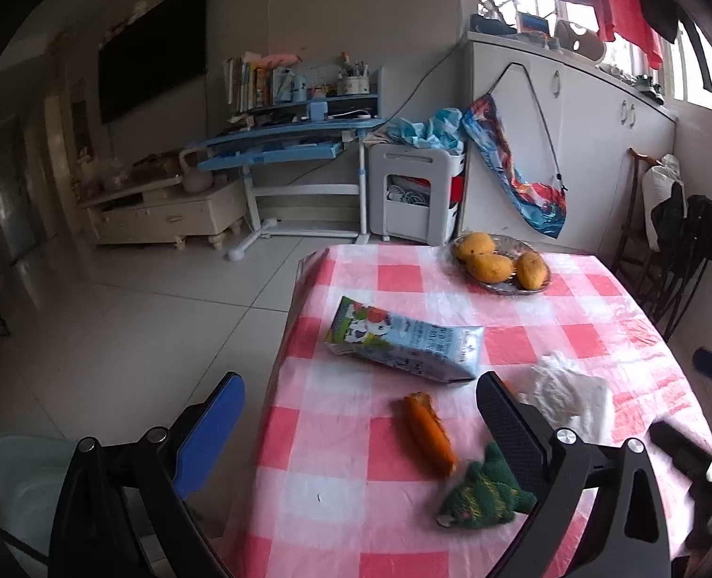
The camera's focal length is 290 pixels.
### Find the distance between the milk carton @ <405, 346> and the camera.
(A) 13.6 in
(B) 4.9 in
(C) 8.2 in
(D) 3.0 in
C

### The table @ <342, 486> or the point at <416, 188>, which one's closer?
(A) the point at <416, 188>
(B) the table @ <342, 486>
B

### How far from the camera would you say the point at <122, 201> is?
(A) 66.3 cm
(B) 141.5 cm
B

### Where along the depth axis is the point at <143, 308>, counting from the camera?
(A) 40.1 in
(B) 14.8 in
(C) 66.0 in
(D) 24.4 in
A

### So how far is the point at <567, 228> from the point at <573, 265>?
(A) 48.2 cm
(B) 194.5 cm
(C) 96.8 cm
C

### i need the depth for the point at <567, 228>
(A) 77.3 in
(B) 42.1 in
B

